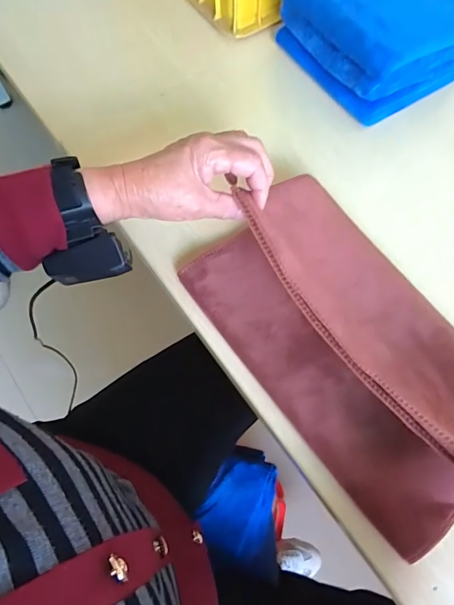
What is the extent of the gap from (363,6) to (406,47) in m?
0.081

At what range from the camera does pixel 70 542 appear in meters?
0.192

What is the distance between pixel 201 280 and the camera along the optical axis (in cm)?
39.4

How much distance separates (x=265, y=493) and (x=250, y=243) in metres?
0.331

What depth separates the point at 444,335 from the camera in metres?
0.356

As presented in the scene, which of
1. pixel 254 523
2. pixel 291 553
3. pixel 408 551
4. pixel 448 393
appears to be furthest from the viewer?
pixel 291 553

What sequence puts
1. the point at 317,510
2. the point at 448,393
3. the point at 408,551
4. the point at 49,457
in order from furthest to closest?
the point at 317,510
the point at 448,393
the point at 408,551
the point at 49,457

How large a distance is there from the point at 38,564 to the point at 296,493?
3.043 ft

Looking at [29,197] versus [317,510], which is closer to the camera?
[29,197]

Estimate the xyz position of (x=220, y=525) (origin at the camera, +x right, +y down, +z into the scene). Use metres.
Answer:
(-0.009, 0.297, 0.488)

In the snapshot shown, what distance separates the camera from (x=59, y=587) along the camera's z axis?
0.563 ft

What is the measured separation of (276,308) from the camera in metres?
0.391

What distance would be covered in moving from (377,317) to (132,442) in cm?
36.1

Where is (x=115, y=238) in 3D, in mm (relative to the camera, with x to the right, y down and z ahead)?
(-92, -49, 343)

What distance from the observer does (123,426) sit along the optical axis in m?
0.528

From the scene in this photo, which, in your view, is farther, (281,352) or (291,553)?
(291,553)

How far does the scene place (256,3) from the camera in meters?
0.561

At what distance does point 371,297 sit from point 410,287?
4.2 cm

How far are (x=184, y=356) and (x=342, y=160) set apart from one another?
32.7 cm

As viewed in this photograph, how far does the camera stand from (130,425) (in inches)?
20.94

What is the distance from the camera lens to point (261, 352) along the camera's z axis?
0.364 m

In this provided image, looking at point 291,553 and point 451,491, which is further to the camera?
point 291,553

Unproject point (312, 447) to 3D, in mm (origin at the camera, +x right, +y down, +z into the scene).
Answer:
(74, 127, 327)
